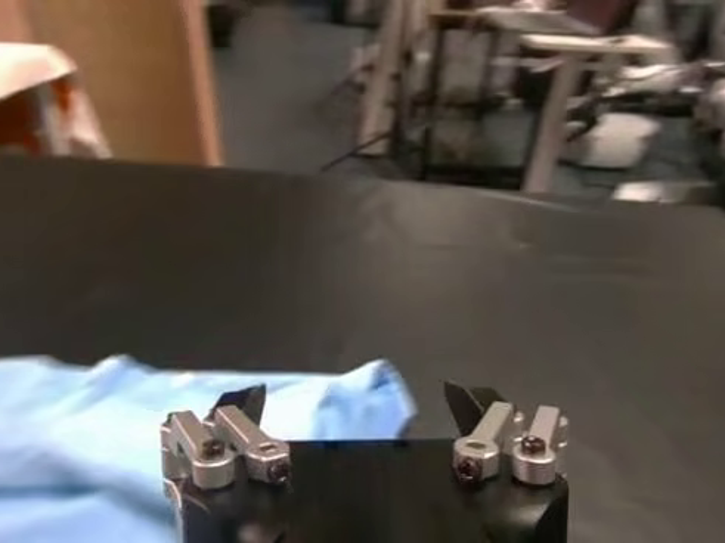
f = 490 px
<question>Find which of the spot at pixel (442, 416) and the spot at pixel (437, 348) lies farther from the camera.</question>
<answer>The spot at pixel (437, 348)</answer>
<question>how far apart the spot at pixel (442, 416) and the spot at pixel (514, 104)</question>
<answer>142.0 in</answer>
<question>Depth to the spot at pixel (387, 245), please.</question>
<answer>18.5 in</answer>
